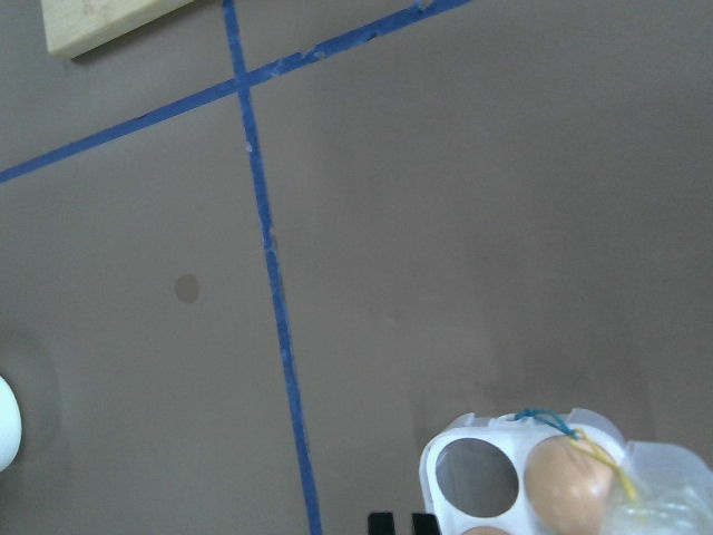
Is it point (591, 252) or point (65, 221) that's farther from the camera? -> point (65, 221)
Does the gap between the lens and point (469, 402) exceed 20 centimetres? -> yes
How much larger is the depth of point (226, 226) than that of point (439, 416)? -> 6.0 centimetres
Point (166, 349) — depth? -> 39.5 centimetres
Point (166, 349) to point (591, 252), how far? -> 30.5 centimetres
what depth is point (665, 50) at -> 25.0 centimetres
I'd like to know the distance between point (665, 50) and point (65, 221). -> 44.6 centimetres
